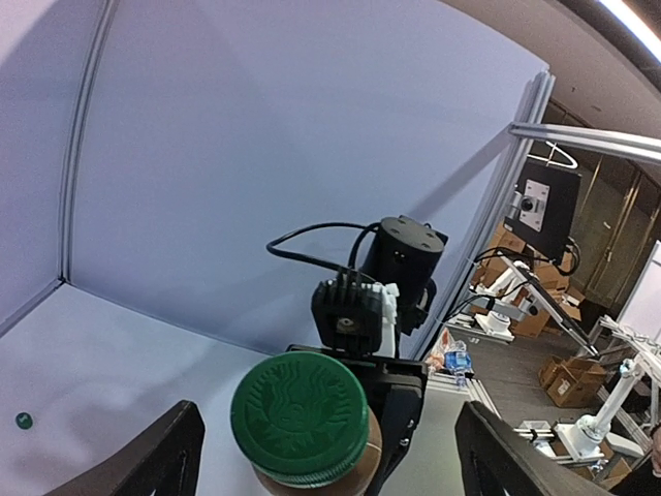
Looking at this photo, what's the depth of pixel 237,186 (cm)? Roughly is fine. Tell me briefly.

In camera coordinates, pixel 237,186 has a depth of 76 cm.

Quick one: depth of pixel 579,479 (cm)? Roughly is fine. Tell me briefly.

The depth of pixel 579,479 is 5 cm.

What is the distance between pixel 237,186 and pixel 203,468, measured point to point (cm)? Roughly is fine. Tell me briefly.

The real-world distance between pixel 237,186 and pixel 203,468 is approximately 58 cm.

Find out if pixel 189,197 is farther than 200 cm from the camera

no

